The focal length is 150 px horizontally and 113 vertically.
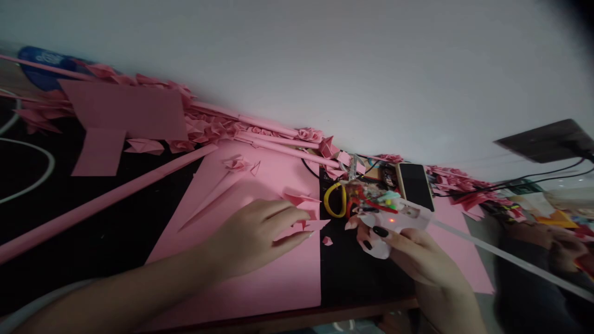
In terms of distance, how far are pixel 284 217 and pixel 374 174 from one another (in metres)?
0.358

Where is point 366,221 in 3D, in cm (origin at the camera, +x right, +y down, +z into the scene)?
(9.5, 9.8, 20.0)

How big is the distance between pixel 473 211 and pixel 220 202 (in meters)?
0.712

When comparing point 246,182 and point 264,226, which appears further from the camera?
point 246,182

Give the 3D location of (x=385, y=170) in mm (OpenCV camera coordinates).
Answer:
(250, 12, 415)

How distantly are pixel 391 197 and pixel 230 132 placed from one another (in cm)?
26.3

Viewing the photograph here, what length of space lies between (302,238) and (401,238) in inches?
4.37

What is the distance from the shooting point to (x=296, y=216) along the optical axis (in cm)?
15.5

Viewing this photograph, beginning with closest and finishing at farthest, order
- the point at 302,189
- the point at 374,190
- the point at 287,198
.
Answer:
the point at 374,190 < the point at 287,198 < the point at 302,189

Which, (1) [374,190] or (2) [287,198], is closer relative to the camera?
(1) [374,190]

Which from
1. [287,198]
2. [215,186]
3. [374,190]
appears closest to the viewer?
[374,190]

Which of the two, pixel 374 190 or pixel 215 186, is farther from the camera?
pixel 215 186

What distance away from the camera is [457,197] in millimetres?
470

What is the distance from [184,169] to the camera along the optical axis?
0.731 ft

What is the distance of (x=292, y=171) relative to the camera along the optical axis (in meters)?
0.300

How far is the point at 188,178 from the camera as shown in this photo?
0.220m

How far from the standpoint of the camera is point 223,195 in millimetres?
223

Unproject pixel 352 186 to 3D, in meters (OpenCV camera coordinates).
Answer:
(0.073, 0.034, 0.191)

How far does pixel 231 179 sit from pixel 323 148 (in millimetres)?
208

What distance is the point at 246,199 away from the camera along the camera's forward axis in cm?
23.2

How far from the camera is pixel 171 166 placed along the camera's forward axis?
209mm

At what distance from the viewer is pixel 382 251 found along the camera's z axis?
0.627 ft

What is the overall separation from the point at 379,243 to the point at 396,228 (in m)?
0.039
